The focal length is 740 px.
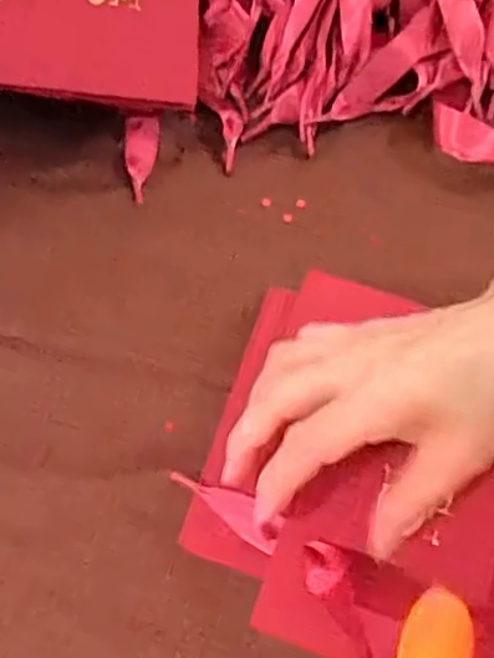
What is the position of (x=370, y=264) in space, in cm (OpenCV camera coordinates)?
(7.0, -3.7, 42.0)

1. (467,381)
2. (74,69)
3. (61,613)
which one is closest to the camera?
(467,381)

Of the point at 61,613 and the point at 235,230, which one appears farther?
the point at 235,230

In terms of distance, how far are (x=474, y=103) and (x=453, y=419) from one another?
0.23 meters

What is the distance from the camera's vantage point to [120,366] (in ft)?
1.31

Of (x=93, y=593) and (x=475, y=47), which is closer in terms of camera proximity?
(x=93, y=593)

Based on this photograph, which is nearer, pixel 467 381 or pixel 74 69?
pixel 467 381

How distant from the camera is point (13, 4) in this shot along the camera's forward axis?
404 millimetres

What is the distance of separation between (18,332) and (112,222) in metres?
0.08

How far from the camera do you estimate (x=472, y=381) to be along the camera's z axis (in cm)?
28.6

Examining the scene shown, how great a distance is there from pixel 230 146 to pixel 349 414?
0.692 ft

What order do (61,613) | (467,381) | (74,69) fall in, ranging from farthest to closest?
(74,69) > (61,613) > (467,381)

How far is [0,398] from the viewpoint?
0.40 metres

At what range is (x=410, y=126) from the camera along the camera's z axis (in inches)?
17.08

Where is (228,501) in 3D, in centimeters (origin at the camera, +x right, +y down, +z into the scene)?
(-0.9, 7.9, 34.4)

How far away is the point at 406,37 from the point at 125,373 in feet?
0.86

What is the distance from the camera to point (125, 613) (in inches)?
14.28

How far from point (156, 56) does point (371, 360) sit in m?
0.24

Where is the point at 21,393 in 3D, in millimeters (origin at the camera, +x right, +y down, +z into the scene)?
(-122, 35, 398)

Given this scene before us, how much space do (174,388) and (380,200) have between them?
162 mm

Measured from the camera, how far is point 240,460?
1.014 ft

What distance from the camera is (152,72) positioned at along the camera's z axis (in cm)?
41.9

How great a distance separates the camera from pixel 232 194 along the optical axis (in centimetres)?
43.1
